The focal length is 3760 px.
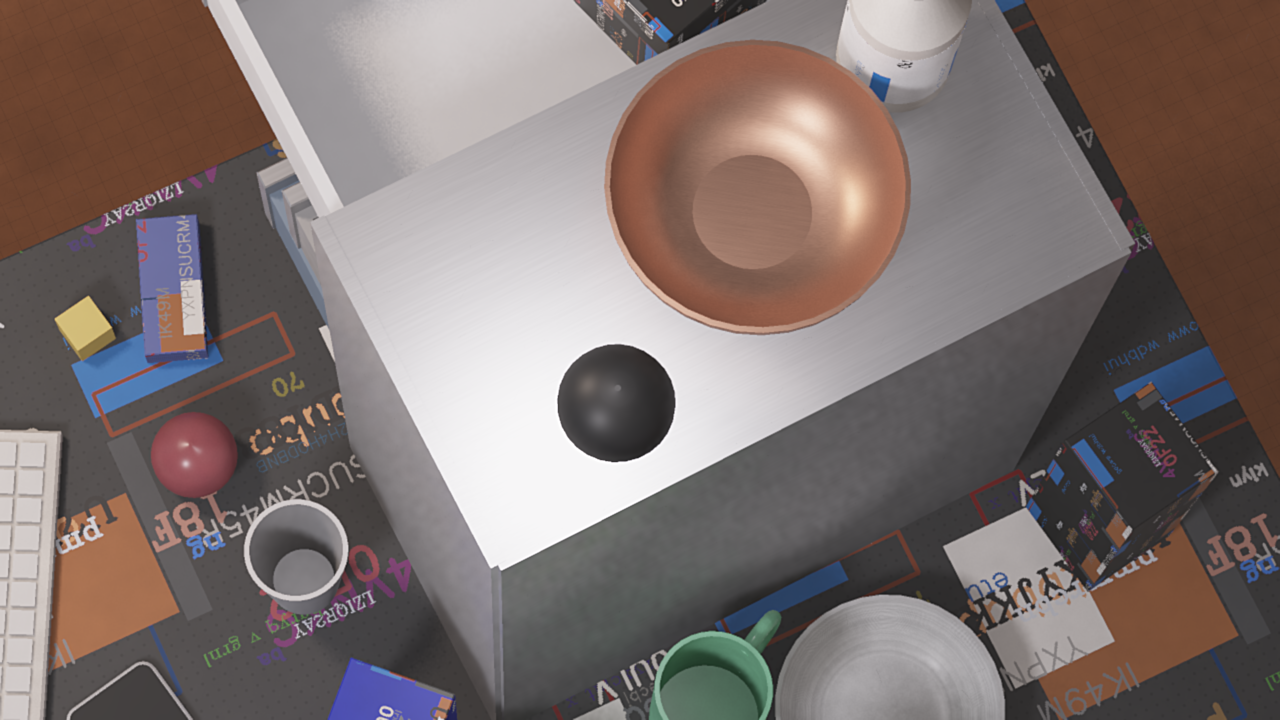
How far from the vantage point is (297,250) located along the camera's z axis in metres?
2.392

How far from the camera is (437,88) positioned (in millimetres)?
2174

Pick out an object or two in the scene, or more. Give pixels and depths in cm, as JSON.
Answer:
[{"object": "block", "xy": [85, 328], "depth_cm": 252.8}, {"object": "cup", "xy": [297, 555], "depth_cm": 251.6}]

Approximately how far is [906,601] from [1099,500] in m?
0.178

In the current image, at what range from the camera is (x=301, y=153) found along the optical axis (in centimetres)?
208.7

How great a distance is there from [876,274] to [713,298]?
0.093 m

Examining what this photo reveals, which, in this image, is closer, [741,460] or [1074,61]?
[741,460]

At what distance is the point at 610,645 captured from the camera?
2.392m

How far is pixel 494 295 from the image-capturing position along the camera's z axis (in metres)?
2.041

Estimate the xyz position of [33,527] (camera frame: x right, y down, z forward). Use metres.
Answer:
(-0.403, 0.111, 2.502)

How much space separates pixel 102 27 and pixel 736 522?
132.1 cm

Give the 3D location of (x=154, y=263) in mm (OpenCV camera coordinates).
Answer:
(-329, -65, 2548)

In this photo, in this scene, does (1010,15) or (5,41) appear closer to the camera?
(1010,15)

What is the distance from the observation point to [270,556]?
2489mm

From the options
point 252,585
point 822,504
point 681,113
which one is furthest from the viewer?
point 252,585

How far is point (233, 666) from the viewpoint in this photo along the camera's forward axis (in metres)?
2.499

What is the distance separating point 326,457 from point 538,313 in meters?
0.531

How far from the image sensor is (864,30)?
1.985 meters
